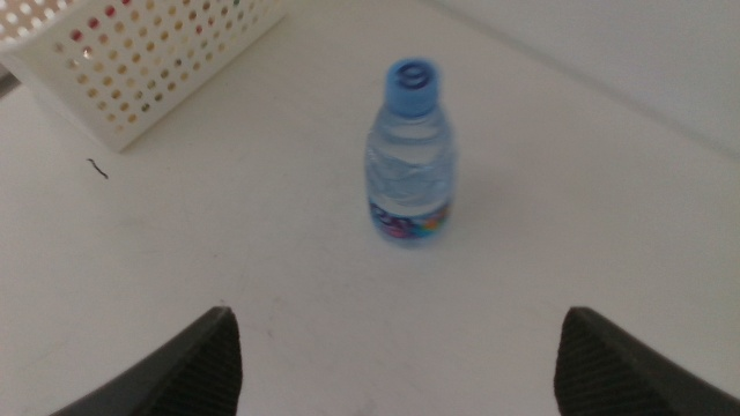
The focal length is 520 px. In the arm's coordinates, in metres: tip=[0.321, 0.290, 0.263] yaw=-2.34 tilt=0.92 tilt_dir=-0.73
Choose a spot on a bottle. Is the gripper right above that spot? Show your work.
Bottle: at (409, 150)
Spot straight below the gripper: below the picture
Gap right in the picture ≈ 0.009 m
Gap up in the picture ≈ 0.156 m
Picture right, in the arm's axes = (cos(yaw), sin(yaw)) = (cos(-2.34), sin(-2.34)) = (-0.696, -0.718)
Picture up, in the arm's axes = (-sin(yaw), cos(yaw)) = (0.718, -0.696)
Move = gap right × picture right + gap up × picture up = 0.009 × (-0.696, -0.718) + 0.156 × (0.718, -0.696) = (0.106, -0.115) m
New position = tip + move = (0.321, 0.290) + (0.106, -0.115) = (0.427, 0.175) m
Distance to move = √(0.106² + (-0.115)²) = 0.156 m
Lined up (within 0.02 m)? 0.156 ≥ 0.02, so no
